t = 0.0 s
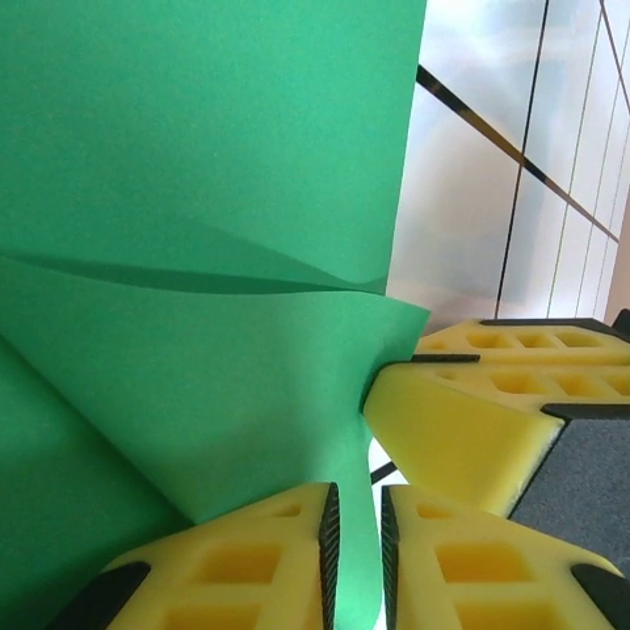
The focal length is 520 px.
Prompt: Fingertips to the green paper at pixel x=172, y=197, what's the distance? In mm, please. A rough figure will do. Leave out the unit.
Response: 62

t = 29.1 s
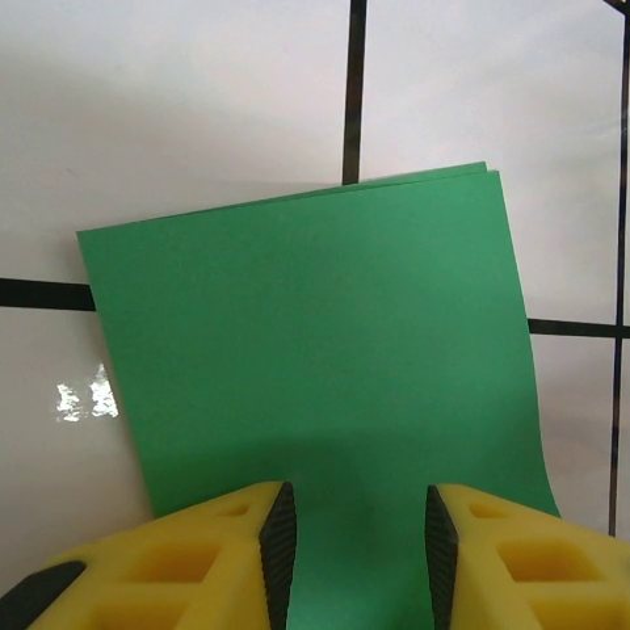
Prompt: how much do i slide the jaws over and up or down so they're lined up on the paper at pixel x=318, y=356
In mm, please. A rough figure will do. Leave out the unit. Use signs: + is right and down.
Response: [-8, -22]

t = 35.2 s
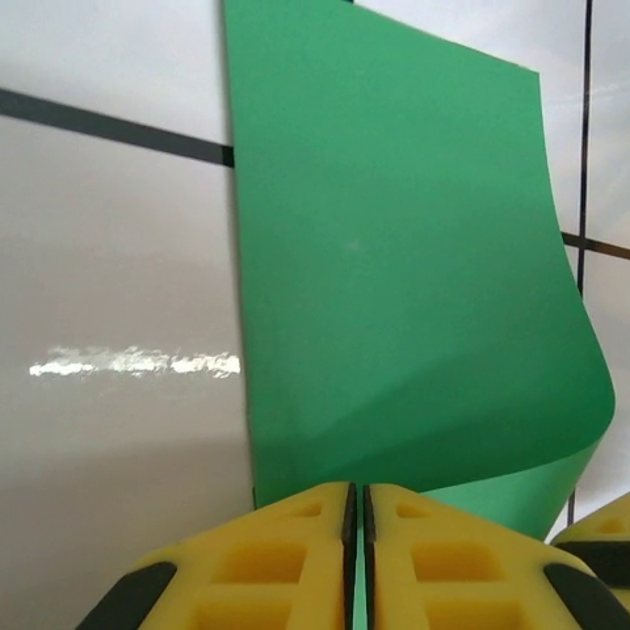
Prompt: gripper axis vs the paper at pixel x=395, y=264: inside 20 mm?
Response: no

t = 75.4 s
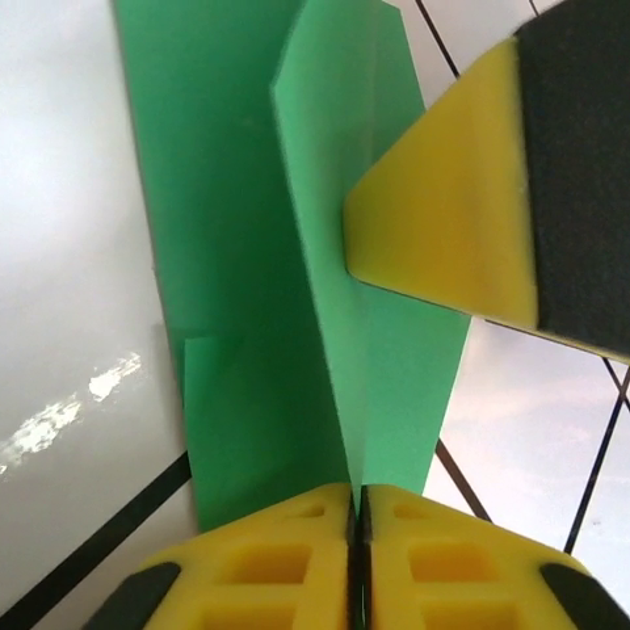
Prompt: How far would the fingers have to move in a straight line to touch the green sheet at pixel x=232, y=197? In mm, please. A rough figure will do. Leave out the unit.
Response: 63

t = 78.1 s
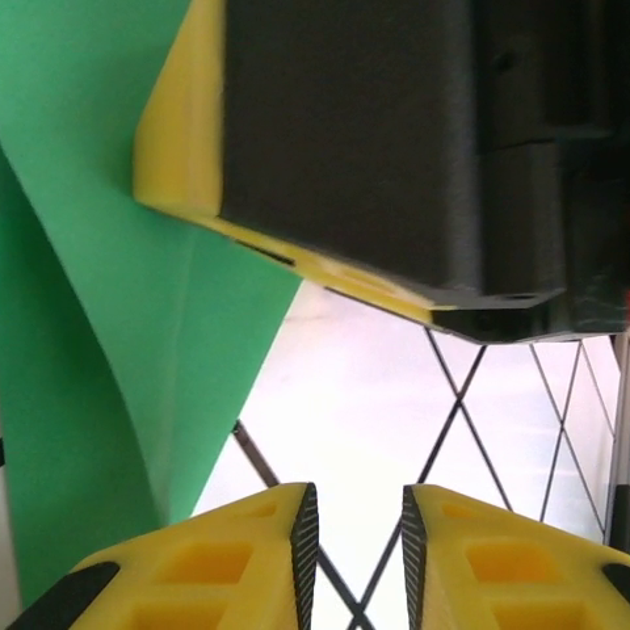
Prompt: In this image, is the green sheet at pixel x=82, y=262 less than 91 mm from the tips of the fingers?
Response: yes

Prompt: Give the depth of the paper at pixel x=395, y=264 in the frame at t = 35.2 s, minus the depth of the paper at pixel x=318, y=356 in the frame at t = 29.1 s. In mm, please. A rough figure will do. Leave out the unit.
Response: 23

